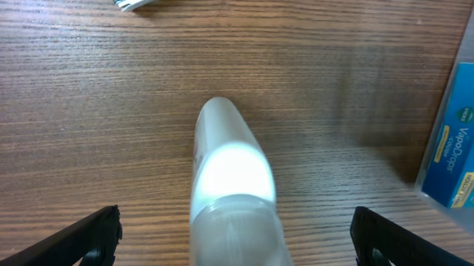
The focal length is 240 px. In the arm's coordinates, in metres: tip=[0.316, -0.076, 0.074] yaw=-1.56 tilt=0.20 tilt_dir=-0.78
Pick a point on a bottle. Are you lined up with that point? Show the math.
Bottle: at (238, 239)
Where the gripper would land: (219, 141)
Error right in the image ≈ -0.002 m
Error up in the image ≈ 0.013 m (as if seen from straight overhead; perspective puts the point's pixel below the landing spot)
Image right, in the arm's axes = (cos(yaw), sin(yaw)) = (cos(-1.56), sin(-1.56)) = (0.011, -1.000)
Image up, in the arm's axes = (-sin(yaw), cos(yaw)) = (1.000, 0.011)
Move = error right · image right + error up · image up = -0.002 · (0.011, -1.000) + 0.013 · (1.000, 0.011) = (0.013, 0.002) m
Goal = tip + move = (0.316, -0.076) + (0.013, 0.002) = (0.329, -0.074) m
Distance to move = √(0.013² + 0.002²) = 0.013 m
Lined up (within 0.02 m)? 0.013 < 0.02, so yes
